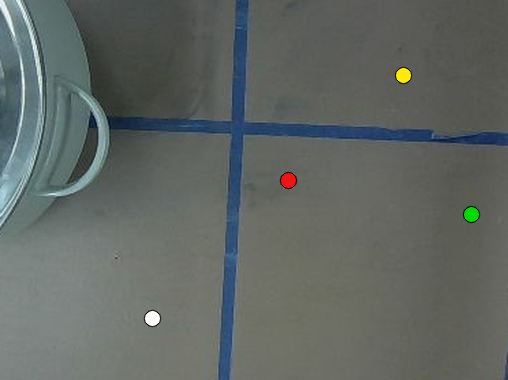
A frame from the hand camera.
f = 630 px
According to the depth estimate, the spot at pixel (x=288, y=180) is 0.503m from the camera.
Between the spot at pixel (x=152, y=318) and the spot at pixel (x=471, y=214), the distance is 0.271m.
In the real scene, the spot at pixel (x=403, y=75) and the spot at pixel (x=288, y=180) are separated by 0.121m, point to point.
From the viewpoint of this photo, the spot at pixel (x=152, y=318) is 0.513m away.
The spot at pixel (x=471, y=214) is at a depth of 0.513m.
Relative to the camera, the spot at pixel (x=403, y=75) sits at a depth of 0.497m.
